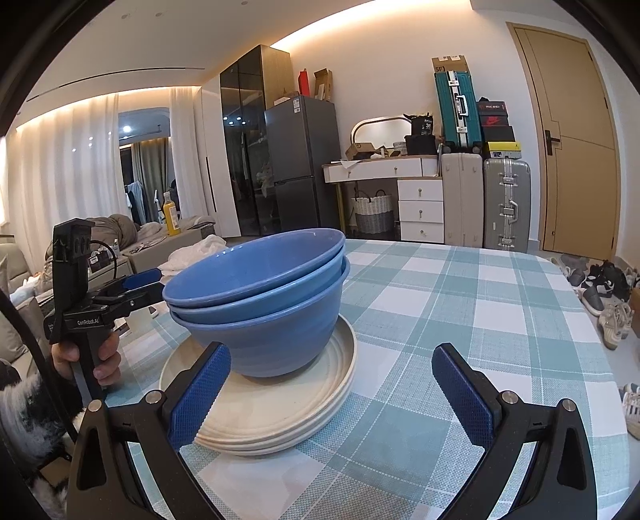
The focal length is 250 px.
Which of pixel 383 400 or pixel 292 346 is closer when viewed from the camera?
pixel 292 346

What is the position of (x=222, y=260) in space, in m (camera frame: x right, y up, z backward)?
(-0.129, 0.020, -0.270)

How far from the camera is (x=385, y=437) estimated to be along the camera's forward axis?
0.176 meters

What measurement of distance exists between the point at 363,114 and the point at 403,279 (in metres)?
2.383

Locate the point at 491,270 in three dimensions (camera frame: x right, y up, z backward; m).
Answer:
(0.336, 0.014, -0.436)

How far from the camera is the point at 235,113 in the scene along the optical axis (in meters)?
2.520

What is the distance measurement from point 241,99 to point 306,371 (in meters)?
3.384

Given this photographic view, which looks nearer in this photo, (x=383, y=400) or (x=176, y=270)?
(x=383, y=400)

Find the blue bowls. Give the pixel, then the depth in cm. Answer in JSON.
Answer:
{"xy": [261, 298], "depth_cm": 15.0}

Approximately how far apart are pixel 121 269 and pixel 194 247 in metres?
0.508

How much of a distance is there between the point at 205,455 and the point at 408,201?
2.056 m

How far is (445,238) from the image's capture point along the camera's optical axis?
183.1cm

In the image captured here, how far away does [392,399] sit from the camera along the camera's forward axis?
21.5 centimetres

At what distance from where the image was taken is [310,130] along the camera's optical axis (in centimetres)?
205.2

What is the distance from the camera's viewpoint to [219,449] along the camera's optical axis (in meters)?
0.145

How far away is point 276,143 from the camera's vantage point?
2.253 meters

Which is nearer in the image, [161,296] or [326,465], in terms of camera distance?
[326,465]

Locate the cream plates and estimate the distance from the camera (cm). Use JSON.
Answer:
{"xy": [279, 404], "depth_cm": 21.4}

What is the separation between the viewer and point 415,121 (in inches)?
63.34
